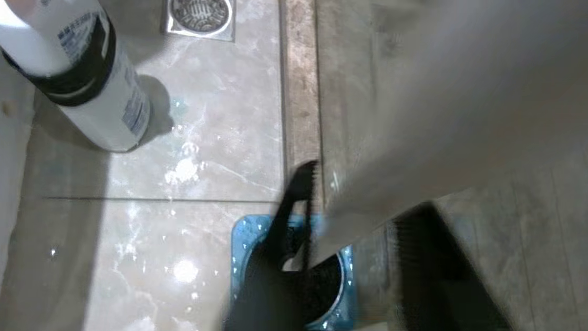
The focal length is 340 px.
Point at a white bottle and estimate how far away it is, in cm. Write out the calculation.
Pixel: (83, 78)
Endpoints: (42, 92), (110, 19)
Span in pixels = √((110 - 42)² + (92 - 19)²) = 100 px
Physical span ≈ 8.3 cm
Depth = focal length × physical span / span in pixels = 340 × 8.3 / 100 = 28.2 cm
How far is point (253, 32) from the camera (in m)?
0.51
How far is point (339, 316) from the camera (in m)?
0.27
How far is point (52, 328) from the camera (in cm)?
36.4
